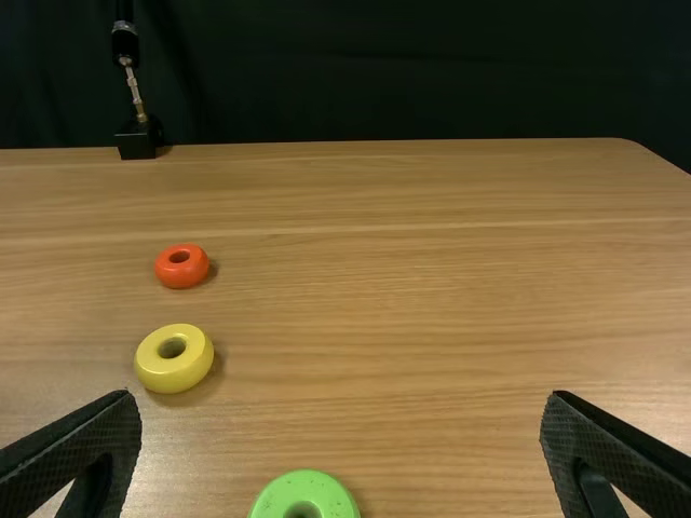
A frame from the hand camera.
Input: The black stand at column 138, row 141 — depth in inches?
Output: Roughly 21.5 inches from the viewpoint.
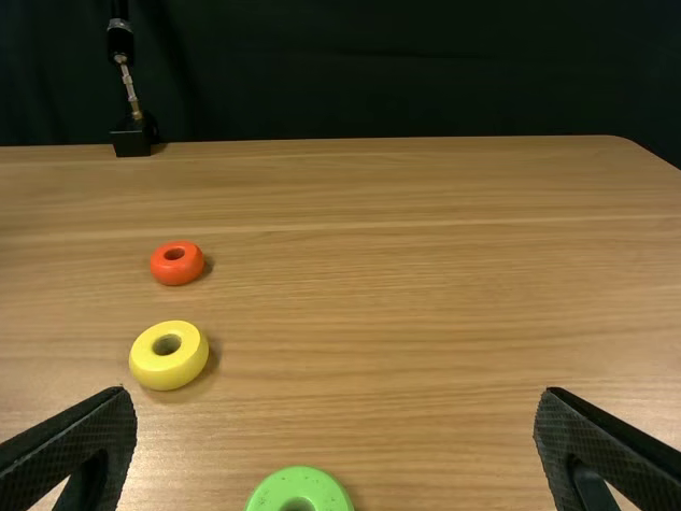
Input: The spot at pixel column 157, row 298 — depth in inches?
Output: Roughly 13.0 inches from the viewpoint.
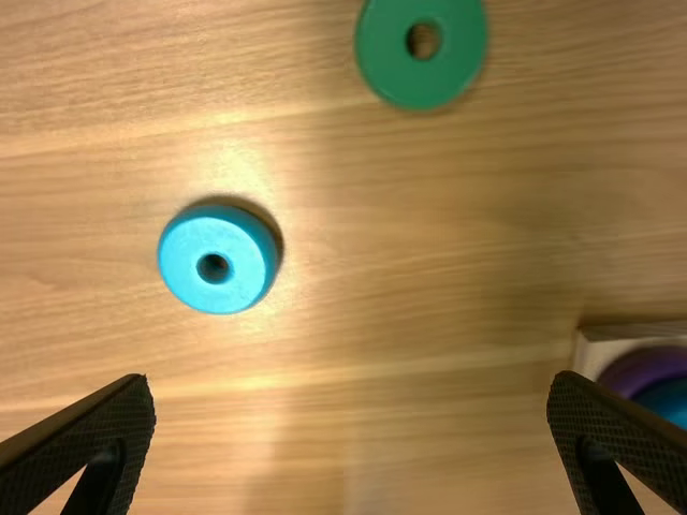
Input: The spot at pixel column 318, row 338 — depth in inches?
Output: Roughly 10.2 inches from the viewpoint.
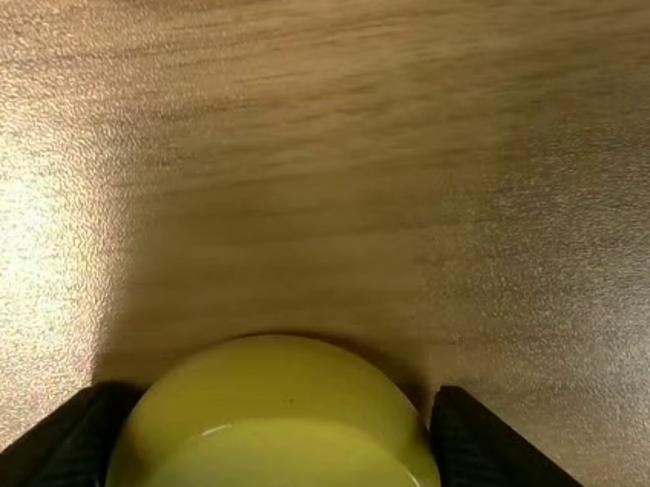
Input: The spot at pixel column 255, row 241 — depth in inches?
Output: Roughly 3.4 inches from the viewpoint.
